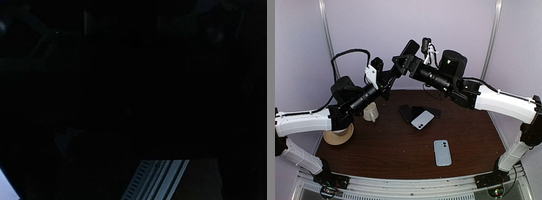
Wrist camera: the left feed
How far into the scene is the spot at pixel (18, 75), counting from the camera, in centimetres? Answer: It's 4 cm away.
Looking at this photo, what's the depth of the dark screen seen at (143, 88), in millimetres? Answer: The dark screen seen at (143, 88) sits about 45 mm away.
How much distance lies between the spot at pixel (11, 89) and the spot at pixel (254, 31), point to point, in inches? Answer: They're about 2 in apart.
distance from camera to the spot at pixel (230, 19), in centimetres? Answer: That's 4 cm.
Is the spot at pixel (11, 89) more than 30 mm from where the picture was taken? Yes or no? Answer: Yes.
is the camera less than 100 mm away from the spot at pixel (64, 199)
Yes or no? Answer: Yes.
